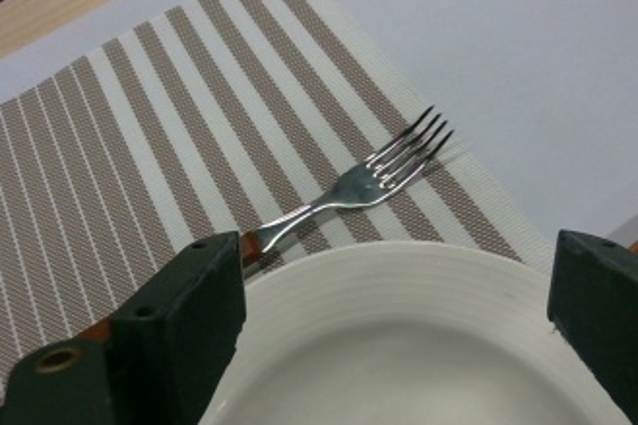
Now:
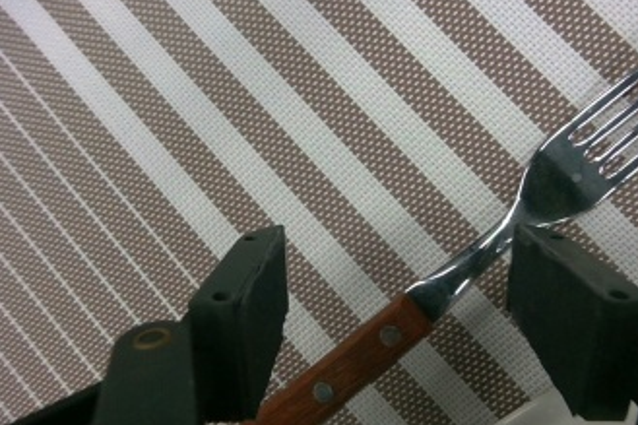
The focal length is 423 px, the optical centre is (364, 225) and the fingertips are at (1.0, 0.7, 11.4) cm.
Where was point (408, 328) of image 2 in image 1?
[248, 251]
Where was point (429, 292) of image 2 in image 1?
[266, 232]
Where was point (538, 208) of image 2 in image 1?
[341, 197]
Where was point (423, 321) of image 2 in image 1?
[257, 248]
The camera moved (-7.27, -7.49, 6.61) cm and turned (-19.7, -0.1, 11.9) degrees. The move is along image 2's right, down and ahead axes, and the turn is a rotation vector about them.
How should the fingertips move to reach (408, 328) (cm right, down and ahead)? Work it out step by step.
In image 1: (248, 251)
Lens distortion: small
Without the rotation = (248, 251) rotated by (19.7, 0.1, -11.9) degrees = (238, 128)
Disparity in y = 128 - 328 = -200 px
Pixels from centre = 128 - 225 = -97 px
Depth = (focal length * move down - pixels from centre * move ahead) / disparity = (423 * (-7.49) - (-97) * 6.61) / (-200) = (-3168.27 - (-641.17)) / (-200) = -2527.1 / (-200) = 12.6 cm
Right of the camera = (x - centre x) * depth / focal length = (408 - 364) * 12.6 / 423 = 1.3 cm
Down from the camera = (y - centre y) * depth / focal length = (328 - 225) * 12.6 / 423 = 3.1 cm
Offset = (right, down, depth) - fingertips = (1.3, 3.1, 12.6) - (1.0, 0.7, 11.4) = (0.3, 2.4, 1.2) cm
Between the fingers? no
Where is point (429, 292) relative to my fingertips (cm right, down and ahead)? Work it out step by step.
In image 1: (266, 232)
Lens distortion: small
Without the rotation = (266, 232) rotated by (19.7, 0.1, -11.9) degrees = (250, 104)
Disparity in y = 104 - 292 = -188 px
Pixels from centre = 104 - 225 = -121 px
Depth = (focal length * move down - pixels from centre * move ahead) / disparity = (423 * (-7.49) - (-121) * 6.61) / (-188) = (-3168.27 - (-799.81)) / (-188) = -2368.46 / (-188) = 12.6 cm
Right of the camera = (x - centre x) * depth / focal length = (429 - 364) * 12.6 / 423 = 1.9 cm
Down from the camera = (y - centre y) * depth / focal length = (292 - 225) * 12.6 / 423 = 2.0 cm
Offset = (right, down, depth) - fingertips = (1.9, 2.0, 12.6) - (1.0, 0.7, 11.4) = (0.9, 1.3, 1.2) cm
Between the fingers? maybe
